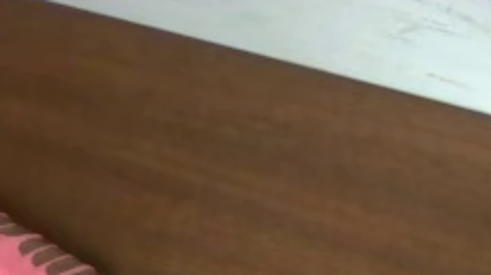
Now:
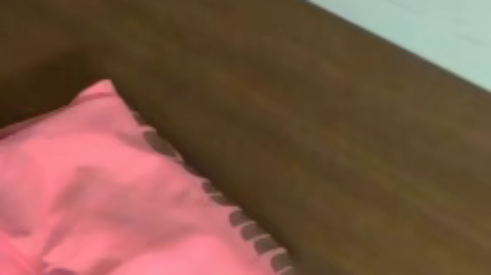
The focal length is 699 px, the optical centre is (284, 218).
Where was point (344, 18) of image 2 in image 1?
[133, 21]
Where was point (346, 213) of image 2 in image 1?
[161, 217]
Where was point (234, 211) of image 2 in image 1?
[28, 239]
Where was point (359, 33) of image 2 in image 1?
[150, 33]
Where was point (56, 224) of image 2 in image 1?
out of view
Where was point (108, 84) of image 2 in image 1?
out of view
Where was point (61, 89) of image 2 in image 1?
out of view
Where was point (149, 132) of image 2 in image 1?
out of view
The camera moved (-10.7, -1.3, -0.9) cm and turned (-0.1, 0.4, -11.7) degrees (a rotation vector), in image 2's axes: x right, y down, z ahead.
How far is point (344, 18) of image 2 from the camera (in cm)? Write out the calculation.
Match in image 1: (133, 21)
Lens distortion: small
Corrected for the turn = (133, 21) rotated by (0.1, -0.4, 11.7) degrees = (171, -8)
Shift in x = 171 - 344 = -173 px
Pixels from centre = 171 - 284 = -113 px
Depth = (focal length * move right - pixels from centre * move ahead) / shift = (699 * (-10.7) - (-113) * (-0.9)) / (-173) = (-7479.3 - 101.7) / (-173) = -7581 / (-173) = 43.8 cm
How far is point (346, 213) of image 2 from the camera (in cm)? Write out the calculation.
Match in image 1: (161, 217)
Lens distortion: small
Corrected for the turn = (161, 217) rotated by (0.1, -0.4, 11.7) degrees = (159, 190)
Shift in x = 159 - 346 = -187 px
Pixels from centre = 159 - 284 = -125 px
Depth = (focal length * move right - pixels from centre * move ahead) / shift = (699 * (-10.7) - (-125) * (-0.9)) / (-187) = (-7479.3 - 112.5) / (-187) = -7591.8 / (-187) = 40.6 cm
